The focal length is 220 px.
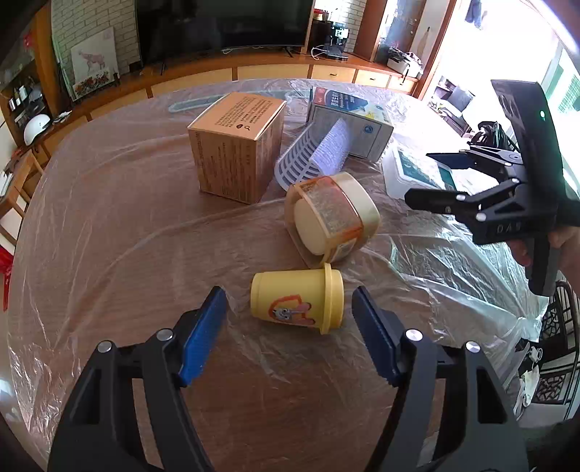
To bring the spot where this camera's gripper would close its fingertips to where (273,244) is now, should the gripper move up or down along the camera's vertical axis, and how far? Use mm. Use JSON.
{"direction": "up", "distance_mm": 31}

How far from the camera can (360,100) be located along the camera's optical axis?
0.599 feet

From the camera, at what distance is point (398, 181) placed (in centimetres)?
16.7

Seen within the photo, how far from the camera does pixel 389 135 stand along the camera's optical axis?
17.1 centimetres

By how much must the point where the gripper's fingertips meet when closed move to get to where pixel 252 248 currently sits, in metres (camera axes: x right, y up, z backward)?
(-0.022, 0.028, -0.008)

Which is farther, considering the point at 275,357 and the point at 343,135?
the point at 343,135

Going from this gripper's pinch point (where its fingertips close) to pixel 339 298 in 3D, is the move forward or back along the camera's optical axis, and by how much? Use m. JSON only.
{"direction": "back", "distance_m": 0.033}

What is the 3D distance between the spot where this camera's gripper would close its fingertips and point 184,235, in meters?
0.077

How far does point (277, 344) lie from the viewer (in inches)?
4.39

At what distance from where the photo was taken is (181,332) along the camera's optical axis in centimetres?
7.4

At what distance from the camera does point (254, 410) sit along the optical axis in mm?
91

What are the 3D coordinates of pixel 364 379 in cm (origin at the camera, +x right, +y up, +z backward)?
(4.5, -8.2, -10.5)

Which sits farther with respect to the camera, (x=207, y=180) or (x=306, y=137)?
(x=306, y=137)

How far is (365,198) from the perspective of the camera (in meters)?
0.115

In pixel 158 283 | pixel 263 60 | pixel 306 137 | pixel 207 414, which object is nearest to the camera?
pixel 207 414

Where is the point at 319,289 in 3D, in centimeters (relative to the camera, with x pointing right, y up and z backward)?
(1.5, -2.4, -9.9)

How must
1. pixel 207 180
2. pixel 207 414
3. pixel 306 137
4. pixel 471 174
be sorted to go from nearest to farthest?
pixel 207 414, pixel 207 180, pixel 306 137, pixel 471 174

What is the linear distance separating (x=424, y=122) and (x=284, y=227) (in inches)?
13.09

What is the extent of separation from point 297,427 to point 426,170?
8.78 inches

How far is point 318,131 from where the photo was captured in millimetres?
182

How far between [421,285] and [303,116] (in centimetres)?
21.0

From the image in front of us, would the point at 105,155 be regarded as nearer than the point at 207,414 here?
No

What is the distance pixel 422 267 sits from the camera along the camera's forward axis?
0.146m

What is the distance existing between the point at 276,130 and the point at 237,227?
2.77 inches

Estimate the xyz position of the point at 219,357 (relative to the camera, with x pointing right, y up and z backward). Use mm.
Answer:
(-36, -64, -104)

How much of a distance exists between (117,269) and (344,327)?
15.1cm

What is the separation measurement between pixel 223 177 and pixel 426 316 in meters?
0.170
